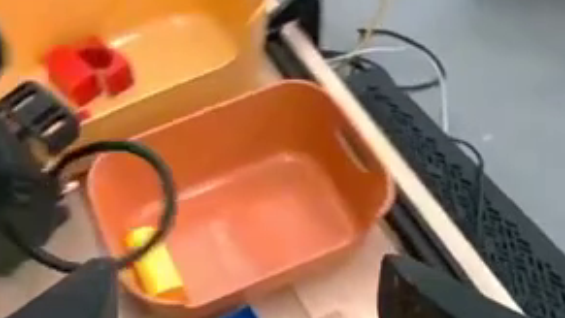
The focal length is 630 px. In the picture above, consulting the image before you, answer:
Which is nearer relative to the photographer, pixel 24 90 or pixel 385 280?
pixel 385 280

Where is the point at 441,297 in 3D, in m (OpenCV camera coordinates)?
(0.021, 0.019, 0.090)

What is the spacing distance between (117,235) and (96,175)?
2.02 inches

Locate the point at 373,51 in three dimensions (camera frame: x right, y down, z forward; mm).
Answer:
(252, -309, 1900)

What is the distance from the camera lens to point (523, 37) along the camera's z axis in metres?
1.933

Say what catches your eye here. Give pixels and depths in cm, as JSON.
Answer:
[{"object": "small orange bin", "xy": [331, 146], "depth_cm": 53.0}]

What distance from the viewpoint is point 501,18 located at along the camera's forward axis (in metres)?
1.987

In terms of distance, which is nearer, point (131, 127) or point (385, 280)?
point (385, 280)

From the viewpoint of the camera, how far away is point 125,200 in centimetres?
50.5

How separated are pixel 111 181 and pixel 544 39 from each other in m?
1.716

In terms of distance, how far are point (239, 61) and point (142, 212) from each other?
155 millimetres

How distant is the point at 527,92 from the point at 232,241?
1475mm

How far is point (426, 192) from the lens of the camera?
547 millimetres

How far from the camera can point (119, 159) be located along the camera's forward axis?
0.483m

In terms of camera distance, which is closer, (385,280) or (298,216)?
(385,280)

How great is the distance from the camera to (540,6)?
2.013 m

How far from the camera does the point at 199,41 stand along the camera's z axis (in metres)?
0.660

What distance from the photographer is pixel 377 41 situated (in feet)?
6.309
